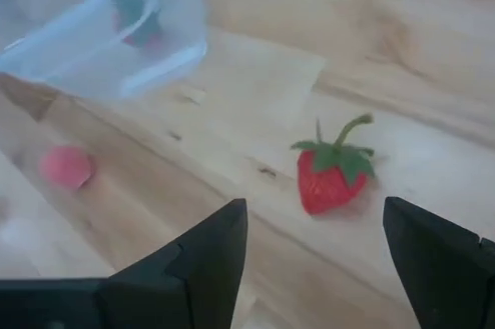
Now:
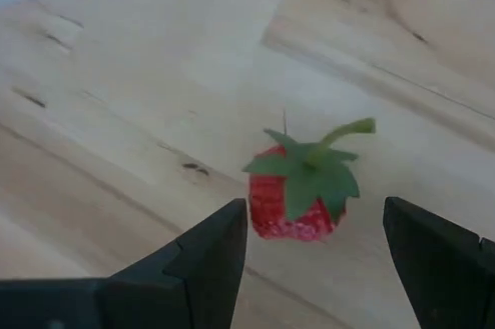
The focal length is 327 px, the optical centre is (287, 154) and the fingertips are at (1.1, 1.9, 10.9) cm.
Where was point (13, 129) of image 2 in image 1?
[161, 155]
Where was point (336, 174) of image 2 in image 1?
[354, 156]
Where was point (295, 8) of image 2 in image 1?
[333, 65]
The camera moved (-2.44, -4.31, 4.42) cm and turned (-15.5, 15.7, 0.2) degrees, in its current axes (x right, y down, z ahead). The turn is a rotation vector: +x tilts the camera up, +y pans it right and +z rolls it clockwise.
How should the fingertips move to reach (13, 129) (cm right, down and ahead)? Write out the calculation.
Same point in image 1: (161, 155)
Lens distortion: small
With the camera's turn undone = (161, 155) rotated by (15.5, -15.7, -0.2) degrees = (34, 57)
Disparity in y = 57 - 129 = -72 px
Pixels from centre = 57 - 154 = -97 px
Depth = (focal length · move down - pixels from centre · move ahead) / disparity = (327 · (-4.31) - (-97) · 4.42) / (-72) = (-1409.37 - (-428.74)) / (-72) = -980.63 / (-72) = 13.6 cm
Right of the camera = (x - centre x) · depth / focal length = (13 - 287) · 13.6 / 327 = -11.4 cm
Down from the camera = (y - centre y) · depth / focal length = (129 - 154) · 13.6 / 327 = -1.0 cm
Offset = (right, down, depth) - fingertips = (-11.4, -1.0, 13.6) - (1.1, 1.9, 10.9) = (-12.5, -2.9, 2.7) cm
Would closing now pinch that exact spot? no
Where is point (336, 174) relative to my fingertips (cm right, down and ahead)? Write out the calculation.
Same point in image 1: (354, 156)
Lens distortion: small
With the camera's turn undone = (354, 156) rotated by (15.5, -15.7, -0.2) degrees = (263, 66)
Disparity in y = 66 - 174 = -108 px
Pixels from centre = 66 - 154 = -88 px
Depth = (focal length · move down - pixels from centre · move ahead) / disparity = (327 · (-4.31) - (-88) · 4.42) / (-108) = (-1409.37 - (-388.96)) / (-108) = -1020.41 / (-108) = 9.4 cm
Right of the camera = (x - centre x) · depth / focal length = (336 - 287) · 9.4 / 327 = 1.4 cm
Down from the camera = (y - centre y) · depth / focal length = (174 - 154) · 9.4 / 327 = 0.6 cm
Offset = (right, down, depth) - fingertips = (1.4, 0.6, 9.4) - (1.1, 1.9, 10.9) = (0.3, -1.3, -1.5) cm
Would closing now pinch that exact spot? maybe
